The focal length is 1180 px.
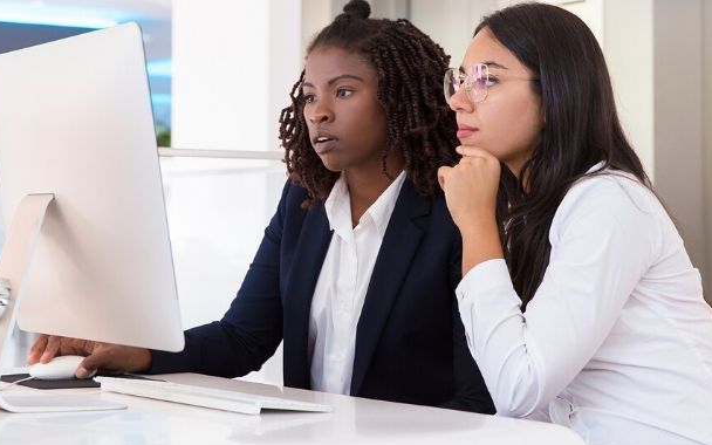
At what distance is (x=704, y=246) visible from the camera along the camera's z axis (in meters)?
3.82

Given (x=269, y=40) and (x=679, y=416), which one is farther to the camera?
(x=269, y=40)

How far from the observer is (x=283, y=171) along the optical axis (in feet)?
12.6

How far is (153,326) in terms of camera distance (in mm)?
1354

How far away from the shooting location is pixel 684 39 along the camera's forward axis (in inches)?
150

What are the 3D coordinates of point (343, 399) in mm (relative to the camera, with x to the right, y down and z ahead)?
(-16, 223, 1484)

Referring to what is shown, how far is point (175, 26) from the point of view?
18.9 ft

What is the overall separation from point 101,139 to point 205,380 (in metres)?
0.50

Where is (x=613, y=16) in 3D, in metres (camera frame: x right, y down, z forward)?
(0.85, -0.68, 3.89)

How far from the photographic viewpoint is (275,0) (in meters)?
5.05

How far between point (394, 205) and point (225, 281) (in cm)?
232

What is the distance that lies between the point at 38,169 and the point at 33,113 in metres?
0.07

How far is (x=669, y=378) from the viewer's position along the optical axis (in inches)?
58.7

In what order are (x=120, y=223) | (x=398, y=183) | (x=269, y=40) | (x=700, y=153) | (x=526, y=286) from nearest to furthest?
(x=120, y=223) → (x=526, y=286) → (x=398, y=183) → (x=700, y=153) → (x=269, y=40)

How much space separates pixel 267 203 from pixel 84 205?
9.03 feet

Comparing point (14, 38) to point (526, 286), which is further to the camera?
point (14, 38)

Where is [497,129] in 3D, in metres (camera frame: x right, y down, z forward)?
(0.20, -0.13, 1.69)

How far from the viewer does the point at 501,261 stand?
1.52m

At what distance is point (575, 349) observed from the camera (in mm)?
1431

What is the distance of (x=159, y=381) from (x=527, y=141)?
616mm

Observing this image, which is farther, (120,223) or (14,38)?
(14,38)

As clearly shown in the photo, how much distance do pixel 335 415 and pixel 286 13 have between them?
392 centimetres

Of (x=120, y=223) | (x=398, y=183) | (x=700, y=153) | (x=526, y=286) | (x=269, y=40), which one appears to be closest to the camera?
(x=120, y=223)
